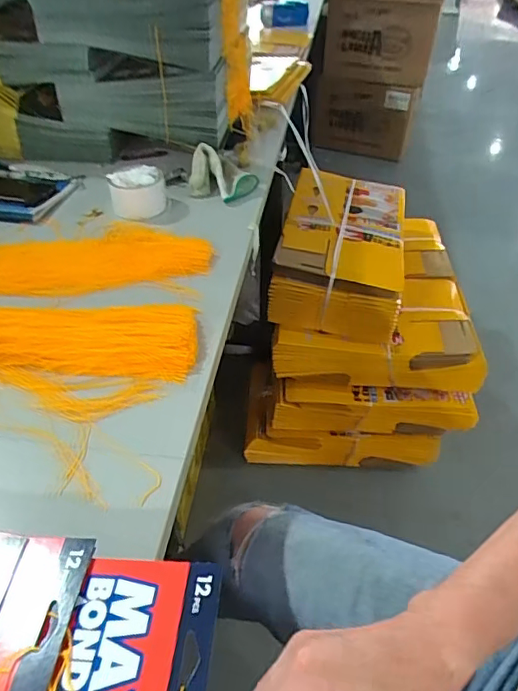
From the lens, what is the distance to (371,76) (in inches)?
86.72

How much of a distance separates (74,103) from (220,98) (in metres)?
0.247

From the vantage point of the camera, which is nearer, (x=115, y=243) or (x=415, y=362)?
(x=115, y=243)

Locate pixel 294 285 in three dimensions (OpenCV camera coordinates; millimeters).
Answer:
(72, -121, 1054)

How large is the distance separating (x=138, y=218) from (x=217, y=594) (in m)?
0.605

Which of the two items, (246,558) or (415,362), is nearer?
(246,558)

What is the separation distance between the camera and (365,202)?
1.201 m

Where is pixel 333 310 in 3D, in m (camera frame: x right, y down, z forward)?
(0.154, -0.072, 1.071)

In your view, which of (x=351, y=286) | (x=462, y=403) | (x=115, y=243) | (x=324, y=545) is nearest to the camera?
(x=324, y=545)

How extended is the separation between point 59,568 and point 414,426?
97.7 cm

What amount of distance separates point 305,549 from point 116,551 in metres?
0.201

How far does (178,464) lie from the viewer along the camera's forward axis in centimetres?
47.4

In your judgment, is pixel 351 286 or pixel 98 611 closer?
pixel 98 611

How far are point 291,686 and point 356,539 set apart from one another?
0.265m

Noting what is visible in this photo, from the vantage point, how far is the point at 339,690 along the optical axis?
276 mm

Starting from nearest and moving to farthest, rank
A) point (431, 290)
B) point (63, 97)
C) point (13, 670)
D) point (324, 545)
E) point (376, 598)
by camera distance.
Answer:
1. point (13, 670)
2. point (376, 598)
3. point (324, 545)
4. point (63, 97)
5. point (431, 290)

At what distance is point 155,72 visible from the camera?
812mm

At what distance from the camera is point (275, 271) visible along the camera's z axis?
104.4cm

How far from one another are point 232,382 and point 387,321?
0.518 meters

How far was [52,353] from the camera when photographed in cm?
55.3

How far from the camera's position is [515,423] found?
148.8 centimetres

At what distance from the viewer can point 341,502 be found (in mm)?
1459

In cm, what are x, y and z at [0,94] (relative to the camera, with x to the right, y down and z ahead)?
(-43.1, -42.0, 87.0)
